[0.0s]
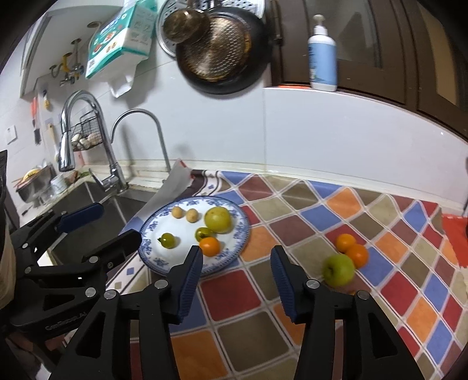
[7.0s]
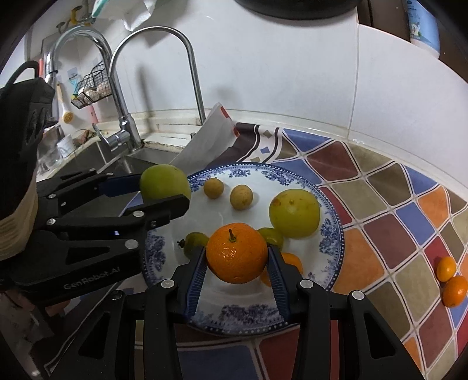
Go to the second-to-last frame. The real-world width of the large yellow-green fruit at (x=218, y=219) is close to 5 cm.
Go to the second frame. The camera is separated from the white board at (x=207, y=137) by 27 cm.
